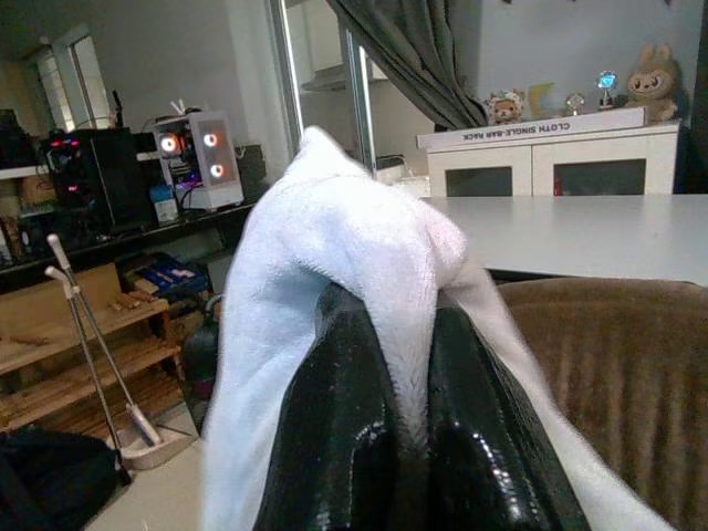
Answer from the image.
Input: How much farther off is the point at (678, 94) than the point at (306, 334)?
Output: The point at (678, 94) is farther by 115.1 centimetres.
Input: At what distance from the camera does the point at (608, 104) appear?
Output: About 133.6 centimetres.
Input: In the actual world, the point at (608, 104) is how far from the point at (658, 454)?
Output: roughly 114.5 centimetres
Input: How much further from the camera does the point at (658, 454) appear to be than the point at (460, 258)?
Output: Something like 42.9 centimetres.
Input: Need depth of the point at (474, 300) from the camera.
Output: I'd say 9.6 centimetres.
